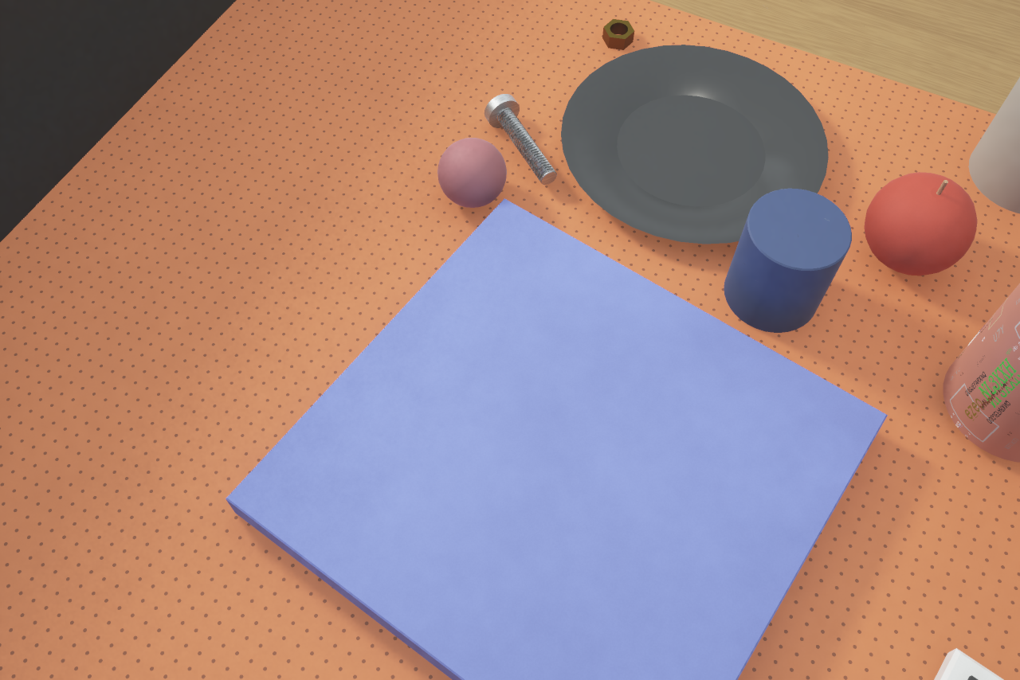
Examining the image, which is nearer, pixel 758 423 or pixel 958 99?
pixel 758 423

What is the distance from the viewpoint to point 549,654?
1.413 ft

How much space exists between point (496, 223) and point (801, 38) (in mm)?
1335

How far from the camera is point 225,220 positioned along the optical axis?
0.586 meters

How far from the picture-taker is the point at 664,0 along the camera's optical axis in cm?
173.7

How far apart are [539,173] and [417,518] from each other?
0.786 feet

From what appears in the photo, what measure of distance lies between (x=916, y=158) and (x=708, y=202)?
14.9 centimetres

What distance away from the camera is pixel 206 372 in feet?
1.740

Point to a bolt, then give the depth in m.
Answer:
[524, 143], 0.599 m

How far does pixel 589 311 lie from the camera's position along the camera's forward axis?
52.7 cm

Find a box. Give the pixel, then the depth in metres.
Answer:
[562,470], 0.478 metres

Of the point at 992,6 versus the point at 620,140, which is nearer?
the point at 620,140

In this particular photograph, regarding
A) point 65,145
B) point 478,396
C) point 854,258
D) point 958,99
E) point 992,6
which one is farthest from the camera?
point 992,6

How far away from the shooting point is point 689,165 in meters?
0.607

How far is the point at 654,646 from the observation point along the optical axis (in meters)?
0.433

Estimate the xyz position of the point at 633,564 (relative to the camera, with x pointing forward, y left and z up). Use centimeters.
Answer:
(45.3, -6.0, -10.9)

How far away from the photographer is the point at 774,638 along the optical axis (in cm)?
45.6

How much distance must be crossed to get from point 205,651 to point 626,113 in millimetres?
417

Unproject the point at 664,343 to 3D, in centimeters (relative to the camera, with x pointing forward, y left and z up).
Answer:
(51.7, -8.5, -0.2)
